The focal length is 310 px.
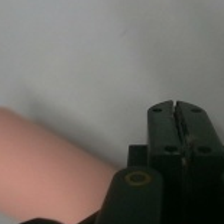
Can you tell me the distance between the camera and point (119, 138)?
11.6 cm

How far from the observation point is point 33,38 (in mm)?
126

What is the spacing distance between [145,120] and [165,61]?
24 millimetres

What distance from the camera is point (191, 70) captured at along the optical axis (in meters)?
0.118

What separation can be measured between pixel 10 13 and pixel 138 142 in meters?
0.072

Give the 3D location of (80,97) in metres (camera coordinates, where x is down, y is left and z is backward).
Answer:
(-0.005, 0.012, -0.120)

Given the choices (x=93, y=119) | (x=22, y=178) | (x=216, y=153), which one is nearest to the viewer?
(x=216, y=153)

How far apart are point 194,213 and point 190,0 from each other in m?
0.085

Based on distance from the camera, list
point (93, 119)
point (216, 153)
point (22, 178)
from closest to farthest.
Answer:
1. point (216, 153)
2. point (22, 178)
3. point (93, 119)

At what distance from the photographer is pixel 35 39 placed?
126 mm

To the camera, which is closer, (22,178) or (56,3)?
(22,178)

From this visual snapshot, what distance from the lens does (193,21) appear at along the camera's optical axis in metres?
0.120

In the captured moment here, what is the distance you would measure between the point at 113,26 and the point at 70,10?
1.9cm

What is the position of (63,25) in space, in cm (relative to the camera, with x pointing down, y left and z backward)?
(-3.4, 1.9, -12.6)

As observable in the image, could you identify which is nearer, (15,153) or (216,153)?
(216,153)

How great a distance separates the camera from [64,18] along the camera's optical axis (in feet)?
0.413

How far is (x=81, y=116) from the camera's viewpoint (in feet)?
0.391

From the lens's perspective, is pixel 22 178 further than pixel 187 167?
Yes

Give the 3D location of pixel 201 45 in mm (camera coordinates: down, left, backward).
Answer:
(-26, -35, -119)

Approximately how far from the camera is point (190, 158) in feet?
0.238

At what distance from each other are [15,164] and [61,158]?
0.017 m

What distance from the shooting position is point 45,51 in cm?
12.5

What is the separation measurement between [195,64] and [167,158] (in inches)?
2.24
